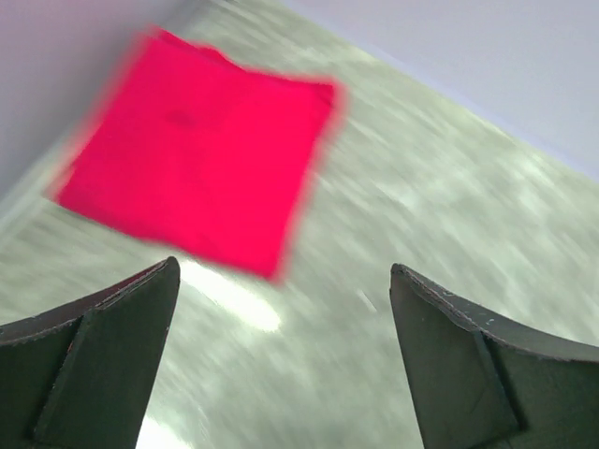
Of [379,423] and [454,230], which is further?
[454,230]

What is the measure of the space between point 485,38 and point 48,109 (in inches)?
17.63

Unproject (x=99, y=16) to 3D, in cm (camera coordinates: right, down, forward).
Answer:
(-19.6, -20.8, 35.7)

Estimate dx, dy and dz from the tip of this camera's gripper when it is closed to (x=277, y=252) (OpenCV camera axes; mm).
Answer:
(-14, 6, 202)

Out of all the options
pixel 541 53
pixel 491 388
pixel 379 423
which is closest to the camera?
pixel 491 388

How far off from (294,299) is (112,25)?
0.338m

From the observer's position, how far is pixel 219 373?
32.6cm

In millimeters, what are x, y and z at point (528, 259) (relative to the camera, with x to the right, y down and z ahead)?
(251, 36, 396)

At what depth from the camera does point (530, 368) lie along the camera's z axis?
59 millimetres

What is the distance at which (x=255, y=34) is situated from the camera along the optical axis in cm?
44.9

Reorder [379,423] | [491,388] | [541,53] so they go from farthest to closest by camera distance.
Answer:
[541,53] → [379,423] → [491,388]

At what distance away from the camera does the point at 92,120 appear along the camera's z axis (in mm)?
365

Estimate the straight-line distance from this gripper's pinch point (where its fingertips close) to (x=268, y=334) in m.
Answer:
0.210

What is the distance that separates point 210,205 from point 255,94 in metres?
0.135

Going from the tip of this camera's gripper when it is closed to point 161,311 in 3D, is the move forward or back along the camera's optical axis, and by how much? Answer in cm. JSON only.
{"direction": "back", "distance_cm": 1.9}

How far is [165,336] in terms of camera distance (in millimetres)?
134

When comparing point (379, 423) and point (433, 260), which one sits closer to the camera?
point (379, 423)

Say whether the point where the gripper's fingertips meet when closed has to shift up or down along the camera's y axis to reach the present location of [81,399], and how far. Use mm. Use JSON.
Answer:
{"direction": "down", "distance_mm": 22}

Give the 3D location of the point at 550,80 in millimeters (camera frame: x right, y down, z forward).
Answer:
(258, -149, 370)

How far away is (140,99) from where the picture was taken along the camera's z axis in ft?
1.229

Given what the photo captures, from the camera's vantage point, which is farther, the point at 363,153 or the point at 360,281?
the point at 363,153

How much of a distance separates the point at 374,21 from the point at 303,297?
32.6cm

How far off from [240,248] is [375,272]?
138 mm

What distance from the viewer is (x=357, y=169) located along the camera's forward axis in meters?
0.406

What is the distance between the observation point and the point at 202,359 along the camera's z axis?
1.077ft

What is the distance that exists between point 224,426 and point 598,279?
41.9cm

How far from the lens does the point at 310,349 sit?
0.342 metres
